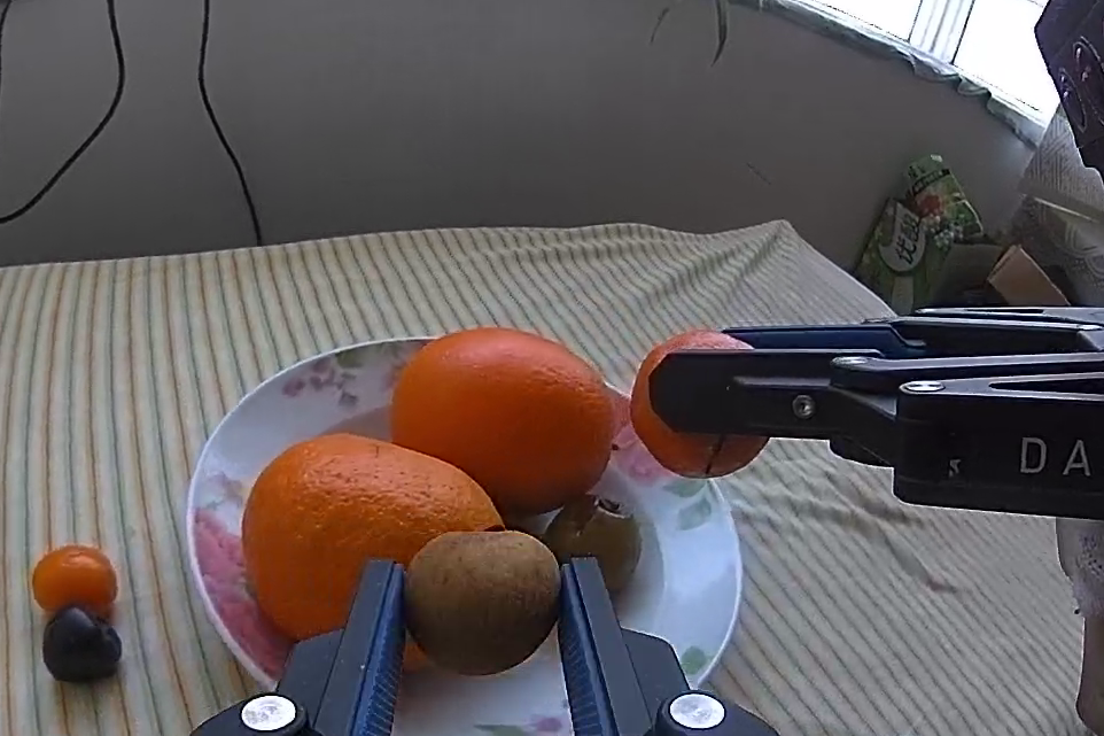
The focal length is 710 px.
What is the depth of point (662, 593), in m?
0.219
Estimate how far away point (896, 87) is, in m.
0.666
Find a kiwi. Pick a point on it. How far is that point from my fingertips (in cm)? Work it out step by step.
Where the fingertips would meet: at (480, 579), depth ~ 13.1 cm
Kiwi: at (483, 602), depth ~ 10.5 cm
Forward = object depth - fingertip depth = 10.5 - 13.1 = -2.6 cm
Right of the fingertips ~ 0.1 cm
Down from the fingertips ~ -0.3 cm
Straight-line distance = sqrt(forward**2 + right**2 + down**2) = sqrt((-2.6)**2 + 0.1**2 + (-0.3)**2) = 2.6 cm
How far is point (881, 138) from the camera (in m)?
0.712
